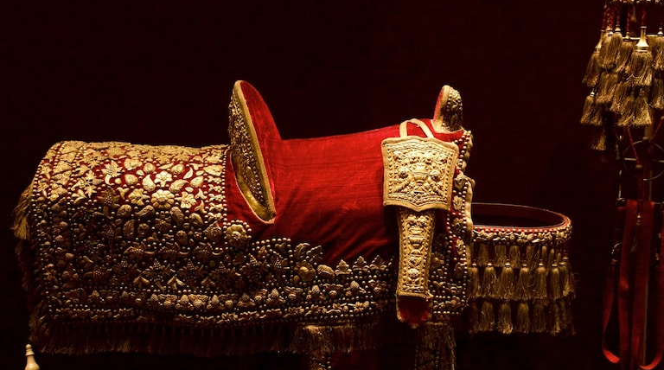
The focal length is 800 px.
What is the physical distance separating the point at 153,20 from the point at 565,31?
129 centimetres

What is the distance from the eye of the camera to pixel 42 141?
2584 millimetres

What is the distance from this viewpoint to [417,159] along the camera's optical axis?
6.22 feet

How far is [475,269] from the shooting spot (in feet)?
6.58

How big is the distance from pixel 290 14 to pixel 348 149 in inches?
26.5

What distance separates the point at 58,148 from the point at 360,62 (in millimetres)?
977

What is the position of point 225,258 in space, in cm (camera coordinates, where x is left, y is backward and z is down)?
(26, -194, 18)

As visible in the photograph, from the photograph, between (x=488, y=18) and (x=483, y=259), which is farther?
(x=488, y=18)

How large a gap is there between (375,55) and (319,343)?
1.02 m

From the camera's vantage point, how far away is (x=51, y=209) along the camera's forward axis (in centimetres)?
196

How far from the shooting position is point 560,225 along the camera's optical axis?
6.83 feet

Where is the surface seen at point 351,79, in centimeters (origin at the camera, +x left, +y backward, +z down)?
(-6, -258, -34)

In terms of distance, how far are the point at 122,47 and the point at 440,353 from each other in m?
1.38

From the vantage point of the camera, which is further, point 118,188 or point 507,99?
point 507,99

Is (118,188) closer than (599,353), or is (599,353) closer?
(118,188)

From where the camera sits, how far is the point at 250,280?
1953mm

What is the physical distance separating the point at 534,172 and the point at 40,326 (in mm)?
1547

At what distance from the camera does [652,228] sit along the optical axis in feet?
7.14

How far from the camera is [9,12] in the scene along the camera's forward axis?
251 cm

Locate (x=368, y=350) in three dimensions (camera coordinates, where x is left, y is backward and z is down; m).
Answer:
(-0.09, -1.98, 0.41)

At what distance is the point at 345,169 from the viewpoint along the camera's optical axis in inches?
79.0
